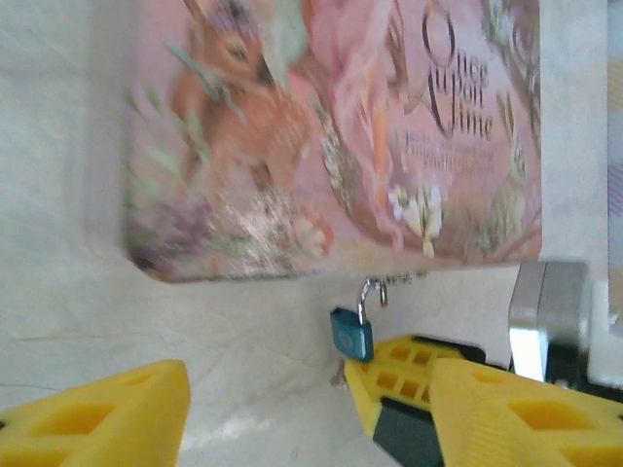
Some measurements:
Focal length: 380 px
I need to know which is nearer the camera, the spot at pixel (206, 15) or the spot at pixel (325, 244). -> The spot at pixel (206, 15)
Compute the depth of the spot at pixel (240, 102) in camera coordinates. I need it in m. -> ~0.112 m
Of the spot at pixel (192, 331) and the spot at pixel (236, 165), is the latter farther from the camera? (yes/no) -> No
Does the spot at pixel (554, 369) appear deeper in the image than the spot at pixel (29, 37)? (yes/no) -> No
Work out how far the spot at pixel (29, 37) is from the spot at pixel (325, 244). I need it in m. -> ~0.145 m
